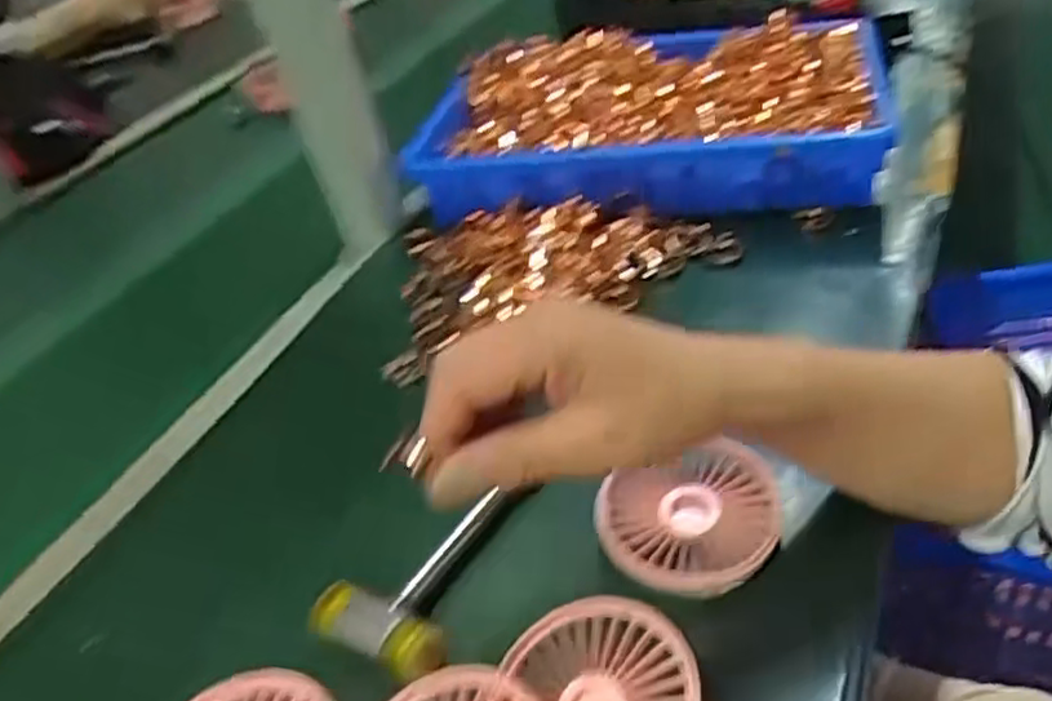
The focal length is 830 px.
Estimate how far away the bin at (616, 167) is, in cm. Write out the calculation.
Edge pixels: (398, 155), (895, 123)
Physical span: about 43.1 cm
Apparent span = sqrt((895 - 398)^2 + (155 - 123)^2) = 498 px
Depth = focal length * physical span / apparent span = 830 * 43.1 / 498 = 71.8 cm
